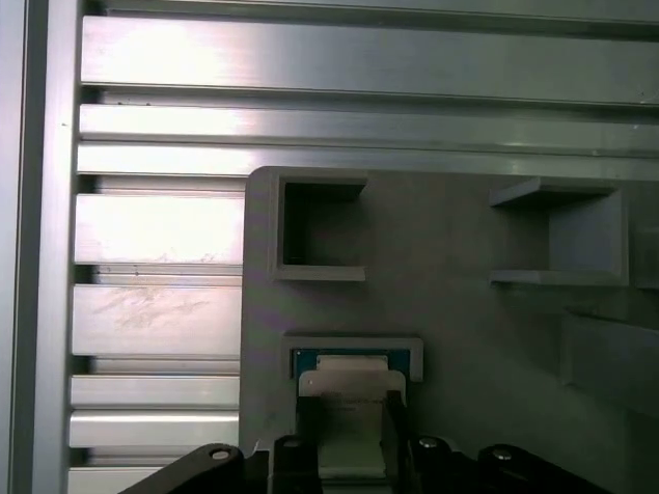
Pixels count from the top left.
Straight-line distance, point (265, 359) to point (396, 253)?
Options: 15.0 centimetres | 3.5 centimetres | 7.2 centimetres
7.2 centimetres
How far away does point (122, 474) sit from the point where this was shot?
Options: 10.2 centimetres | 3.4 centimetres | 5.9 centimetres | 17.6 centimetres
17.6 centimetres
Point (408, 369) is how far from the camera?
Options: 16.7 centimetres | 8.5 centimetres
16.7 centimetres
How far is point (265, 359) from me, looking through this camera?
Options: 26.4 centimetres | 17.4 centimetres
17.4 centimetres
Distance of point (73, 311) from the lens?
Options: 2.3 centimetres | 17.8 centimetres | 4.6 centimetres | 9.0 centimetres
17.8 centimetres
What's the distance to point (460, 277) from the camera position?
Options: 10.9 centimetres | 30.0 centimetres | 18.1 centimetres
18.1 centimetres
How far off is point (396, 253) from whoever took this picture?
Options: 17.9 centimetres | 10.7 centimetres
17.9 centimetres
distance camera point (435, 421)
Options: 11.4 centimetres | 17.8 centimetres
17.8 centimetres
